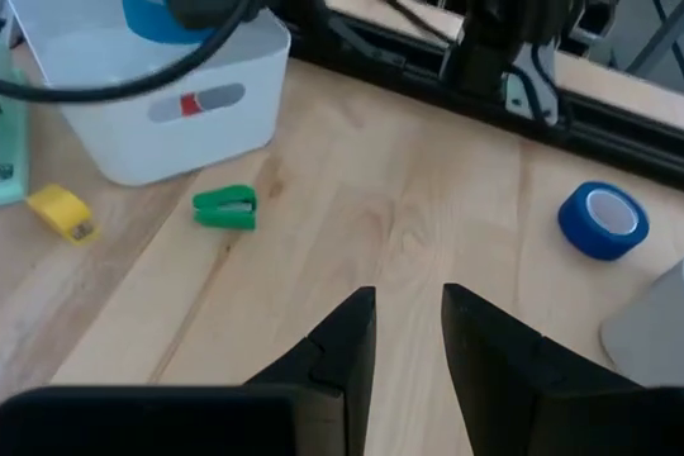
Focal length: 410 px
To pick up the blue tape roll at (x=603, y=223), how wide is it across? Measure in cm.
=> I'd estimate 5.7cm.
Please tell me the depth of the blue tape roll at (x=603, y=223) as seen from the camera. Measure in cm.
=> Close to 30.3cm.
